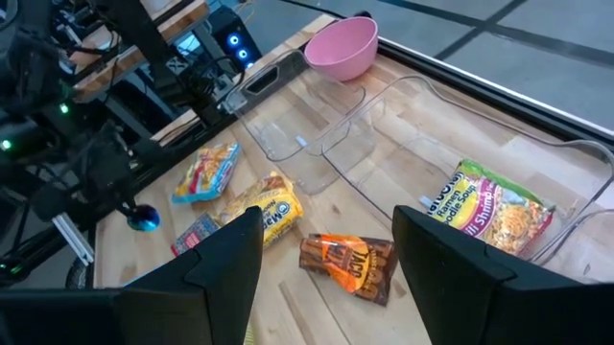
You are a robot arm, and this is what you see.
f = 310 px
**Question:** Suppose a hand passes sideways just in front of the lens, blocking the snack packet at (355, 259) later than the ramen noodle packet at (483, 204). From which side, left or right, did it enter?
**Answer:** right

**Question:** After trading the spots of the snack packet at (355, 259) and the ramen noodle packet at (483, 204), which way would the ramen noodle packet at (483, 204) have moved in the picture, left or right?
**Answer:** left

